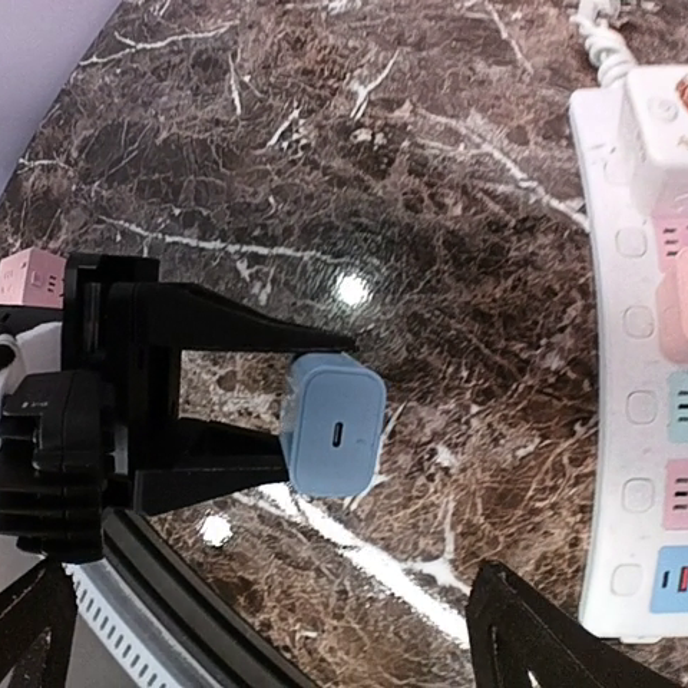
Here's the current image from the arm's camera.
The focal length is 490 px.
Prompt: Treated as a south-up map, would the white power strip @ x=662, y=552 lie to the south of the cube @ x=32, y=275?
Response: no

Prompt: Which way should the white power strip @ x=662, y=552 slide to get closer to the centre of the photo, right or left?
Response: left

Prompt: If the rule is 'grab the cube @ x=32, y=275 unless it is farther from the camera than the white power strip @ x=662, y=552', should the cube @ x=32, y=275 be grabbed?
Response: no

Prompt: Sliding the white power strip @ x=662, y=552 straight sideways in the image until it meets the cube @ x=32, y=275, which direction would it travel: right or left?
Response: left

